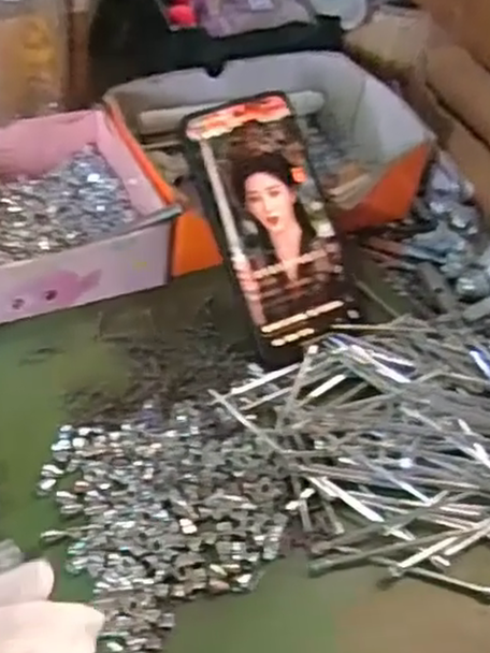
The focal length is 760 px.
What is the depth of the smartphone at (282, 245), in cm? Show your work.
Edge pixels: (209, 107), (299, 359)
True span across the line of sight ≈ 16.6 cm
Apparent span = √((299 - 209)² + (359 - 107)²) = 268 px
Depth = focal length · true span / apparent span = 760 · 16.6 / 268 = 47.1 cm
